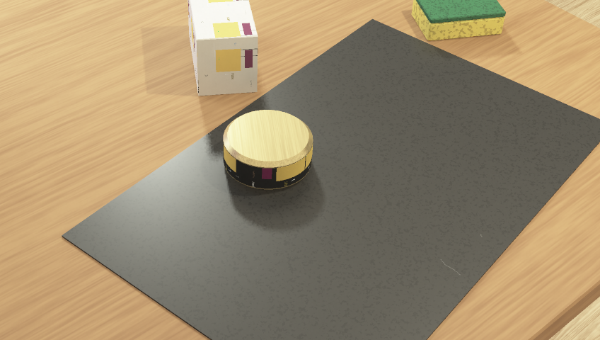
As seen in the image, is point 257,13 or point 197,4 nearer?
point 197,4

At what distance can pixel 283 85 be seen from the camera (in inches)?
38.99

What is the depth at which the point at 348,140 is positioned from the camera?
3.033 feet

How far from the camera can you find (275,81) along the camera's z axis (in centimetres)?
99.9

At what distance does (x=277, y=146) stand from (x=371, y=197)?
100 millimetres

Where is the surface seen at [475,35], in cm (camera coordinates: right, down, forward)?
(20.5, -15.8, 107.9)

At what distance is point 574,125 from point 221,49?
373mm

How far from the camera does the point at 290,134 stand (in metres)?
0.872

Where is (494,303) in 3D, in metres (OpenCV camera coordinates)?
(0.163, 0.112, 0.773)

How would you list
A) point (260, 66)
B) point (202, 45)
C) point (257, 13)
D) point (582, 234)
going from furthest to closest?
point (257, 13) → point (260, 66) → point (202, 45) → point (582, 234)

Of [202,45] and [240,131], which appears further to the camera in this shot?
[202,45]

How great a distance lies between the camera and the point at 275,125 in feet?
2.891

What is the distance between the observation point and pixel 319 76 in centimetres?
100.6

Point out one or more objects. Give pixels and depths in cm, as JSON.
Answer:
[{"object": "box", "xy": [223, 46], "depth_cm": 93.6}]

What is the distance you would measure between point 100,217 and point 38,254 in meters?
0.065

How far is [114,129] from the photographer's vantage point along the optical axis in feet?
3.033

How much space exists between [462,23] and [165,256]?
0.473 m

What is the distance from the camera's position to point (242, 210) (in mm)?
842
